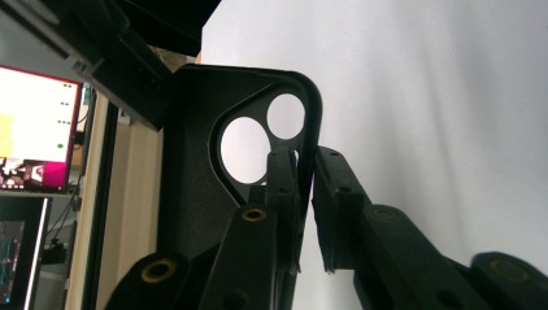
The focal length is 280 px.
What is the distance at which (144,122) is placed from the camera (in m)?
0.128

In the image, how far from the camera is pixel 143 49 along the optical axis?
10.9 cm

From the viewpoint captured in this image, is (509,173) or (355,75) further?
(355,75)

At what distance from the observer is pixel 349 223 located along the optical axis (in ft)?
0.252

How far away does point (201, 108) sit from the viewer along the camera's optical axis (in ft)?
0.428

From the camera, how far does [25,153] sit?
1421 mm

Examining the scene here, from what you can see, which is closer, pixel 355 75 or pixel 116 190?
pixel 355 75

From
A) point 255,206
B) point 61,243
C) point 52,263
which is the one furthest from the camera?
point 61,243

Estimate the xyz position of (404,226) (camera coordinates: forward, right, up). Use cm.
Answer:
(6.6, 3.1, -1.7)

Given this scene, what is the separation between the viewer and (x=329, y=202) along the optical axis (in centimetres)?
8.1

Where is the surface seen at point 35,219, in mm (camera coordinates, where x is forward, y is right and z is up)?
(1416, -1203, -328)

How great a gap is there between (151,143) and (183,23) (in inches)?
24.18

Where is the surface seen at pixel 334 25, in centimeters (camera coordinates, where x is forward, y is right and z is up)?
(24.3, 5.2, 11.3)

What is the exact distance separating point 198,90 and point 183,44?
1.411 m

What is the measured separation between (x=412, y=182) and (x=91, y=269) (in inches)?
43.10

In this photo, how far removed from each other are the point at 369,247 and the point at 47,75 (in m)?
1.940

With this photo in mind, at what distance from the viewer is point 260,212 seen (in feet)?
0.236

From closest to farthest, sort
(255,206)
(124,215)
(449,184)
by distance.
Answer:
(255,206) < (449,184) < (124,215)

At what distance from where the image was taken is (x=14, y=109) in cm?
140.6

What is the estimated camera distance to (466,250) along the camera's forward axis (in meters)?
0.145

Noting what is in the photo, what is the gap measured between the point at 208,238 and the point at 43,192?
175.0 centimetres

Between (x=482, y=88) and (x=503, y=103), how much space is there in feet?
0.042

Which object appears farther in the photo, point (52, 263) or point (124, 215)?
point (52, 263)
